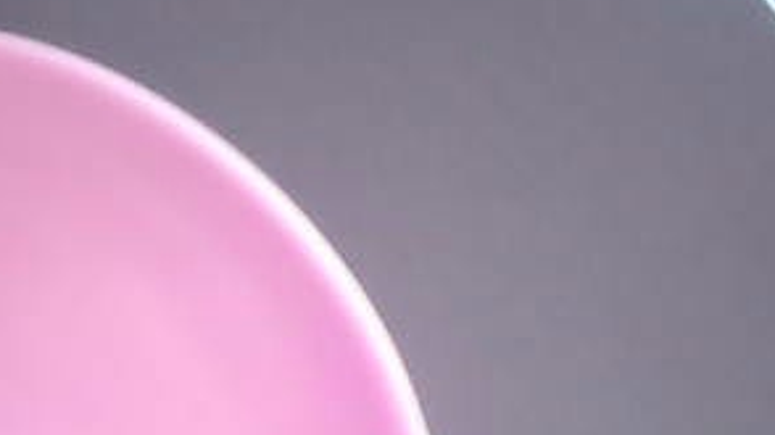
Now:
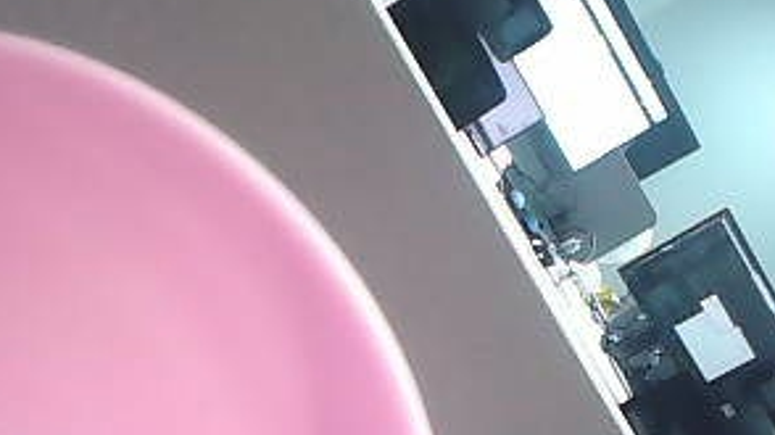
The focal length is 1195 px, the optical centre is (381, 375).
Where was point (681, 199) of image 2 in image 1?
out of view
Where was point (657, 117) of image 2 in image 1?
out of view
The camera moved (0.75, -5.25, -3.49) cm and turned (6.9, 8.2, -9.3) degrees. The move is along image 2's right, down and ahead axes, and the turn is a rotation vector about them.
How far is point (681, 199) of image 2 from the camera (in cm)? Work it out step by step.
In image 1: out of view, so can't triangulate
Depth: about 478.1 cm
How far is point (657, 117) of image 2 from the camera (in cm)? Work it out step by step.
In image 1: out of view, so can't triangulate
Depth: about 343.4 cm
